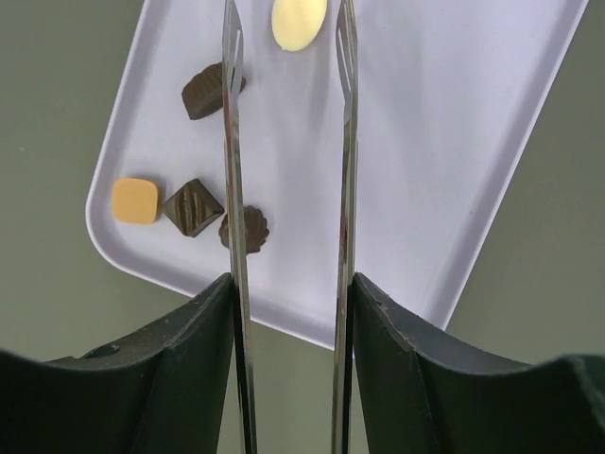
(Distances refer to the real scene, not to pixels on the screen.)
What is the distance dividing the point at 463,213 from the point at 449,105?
0.062m

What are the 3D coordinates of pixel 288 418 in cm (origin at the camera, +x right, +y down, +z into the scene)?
(-0.9, 12.2, 23.9)

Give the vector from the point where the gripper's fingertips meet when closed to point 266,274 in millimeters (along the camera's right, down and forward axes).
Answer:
(-18, 7, 77)

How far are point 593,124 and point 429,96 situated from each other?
9.5 cm

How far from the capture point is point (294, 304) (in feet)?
0.747

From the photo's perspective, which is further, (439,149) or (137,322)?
(137,322)

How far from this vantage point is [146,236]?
227 mm

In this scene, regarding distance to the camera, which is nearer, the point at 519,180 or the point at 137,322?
the point at 519,180

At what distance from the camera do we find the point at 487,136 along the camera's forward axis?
0.690ft

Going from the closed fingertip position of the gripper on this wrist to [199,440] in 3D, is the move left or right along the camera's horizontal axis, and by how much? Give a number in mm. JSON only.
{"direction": "left", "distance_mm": 21}

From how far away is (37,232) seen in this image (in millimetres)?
233

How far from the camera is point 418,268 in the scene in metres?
0.221

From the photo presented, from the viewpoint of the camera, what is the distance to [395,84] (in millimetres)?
210

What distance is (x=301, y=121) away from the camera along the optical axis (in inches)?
8.45

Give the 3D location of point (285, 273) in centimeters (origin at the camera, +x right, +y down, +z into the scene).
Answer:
(-1.0, 2.6, 22.5)

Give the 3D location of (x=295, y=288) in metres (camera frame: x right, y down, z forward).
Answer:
(-0.004, 0.035, 0.226)

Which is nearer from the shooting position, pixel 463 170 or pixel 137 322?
pixel 463 170

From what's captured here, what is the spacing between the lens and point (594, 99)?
20.7 cm

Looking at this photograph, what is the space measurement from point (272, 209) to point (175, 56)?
0.105m

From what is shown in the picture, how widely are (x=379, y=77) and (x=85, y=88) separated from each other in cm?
17.5

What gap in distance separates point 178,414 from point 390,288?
169 millimetres

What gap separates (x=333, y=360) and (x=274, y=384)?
0.134ft

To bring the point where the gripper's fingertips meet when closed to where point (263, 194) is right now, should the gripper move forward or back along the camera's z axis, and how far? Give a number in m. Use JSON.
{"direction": "forward", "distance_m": 0.071}

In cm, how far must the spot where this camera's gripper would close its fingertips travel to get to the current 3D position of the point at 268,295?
8.3

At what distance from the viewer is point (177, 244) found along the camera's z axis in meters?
0.227
